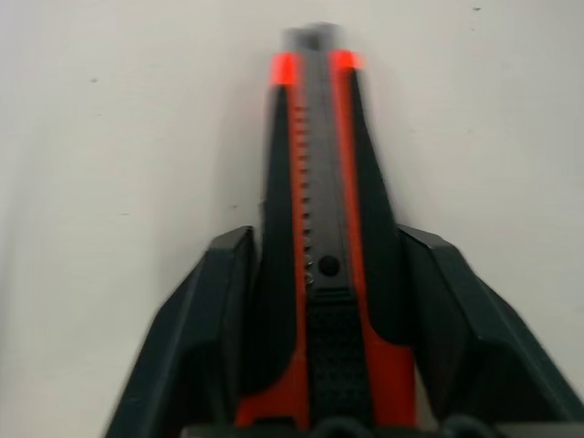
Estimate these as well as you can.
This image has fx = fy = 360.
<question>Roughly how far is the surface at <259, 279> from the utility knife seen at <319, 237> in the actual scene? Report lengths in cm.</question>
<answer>1.7</answer>
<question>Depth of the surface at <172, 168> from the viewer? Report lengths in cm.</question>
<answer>11.0</answer>
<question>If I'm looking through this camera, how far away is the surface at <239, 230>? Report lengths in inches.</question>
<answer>3.7</answer>
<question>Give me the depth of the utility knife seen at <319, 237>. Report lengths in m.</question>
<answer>0.086</answer>
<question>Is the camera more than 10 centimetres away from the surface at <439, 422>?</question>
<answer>no</answer>
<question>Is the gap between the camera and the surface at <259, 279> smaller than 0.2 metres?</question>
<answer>yes</answer>
